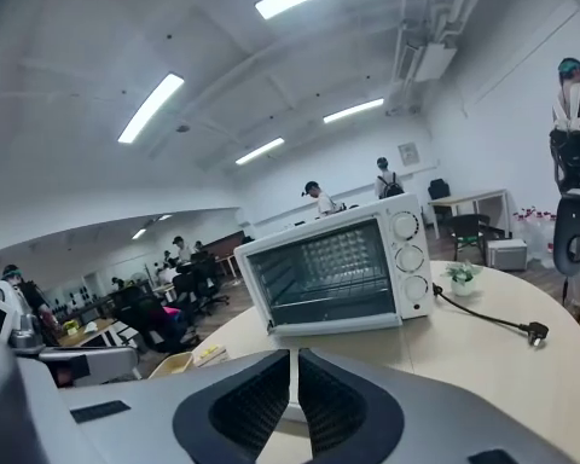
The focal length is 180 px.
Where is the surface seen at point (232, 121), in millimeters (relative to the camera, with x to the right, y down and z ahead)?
(-1147, -2236, 3422)

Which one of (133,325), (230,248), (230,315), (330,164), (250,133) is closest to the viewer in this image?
(133,325)

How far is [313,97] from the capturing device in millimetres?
3349

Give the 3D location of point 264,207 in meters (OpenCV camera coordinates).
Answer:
(-0.759, -0.730, 5.379)

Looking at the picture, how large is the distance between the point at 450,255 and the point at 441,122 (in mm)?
2954

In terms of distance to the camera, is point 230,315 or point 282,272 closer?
point 282,272

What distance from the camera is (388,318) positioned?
329 mm

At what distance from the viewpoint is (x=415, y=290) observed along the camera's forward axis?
295mm

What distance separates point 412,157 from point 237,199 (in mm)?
4881

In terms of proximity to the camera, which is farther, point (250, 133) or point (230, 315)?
point (250, 133)

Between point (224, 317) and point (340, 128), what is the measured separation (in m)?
4.867

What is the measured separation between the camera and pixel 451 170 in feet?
10.453

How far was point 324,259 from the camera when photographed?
0.625 meters

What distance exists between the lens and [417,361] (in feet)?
0.716

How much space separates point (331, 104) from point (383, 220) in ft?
14.535

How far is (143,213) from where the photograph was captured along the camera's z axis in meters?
2.861

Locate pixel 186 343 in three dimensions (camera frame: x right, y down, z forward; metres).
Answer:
(-1.115, 1.141, 1.577)

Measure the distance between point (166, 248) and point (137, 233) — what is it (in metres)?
1.054

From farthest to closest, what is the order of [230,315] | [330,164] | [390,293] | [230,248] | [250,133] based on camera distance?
1. [230,248]
2. [330,164]
3. [250,133]
4. [230,315]
5. [390,293]

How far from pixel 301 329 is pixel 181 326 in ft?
5.562

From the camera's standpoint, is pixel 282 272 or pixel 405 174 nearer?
pixel 282 272

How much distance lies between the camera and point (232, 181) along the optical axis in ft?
17.990

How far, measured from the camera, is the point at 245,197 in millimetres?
5492
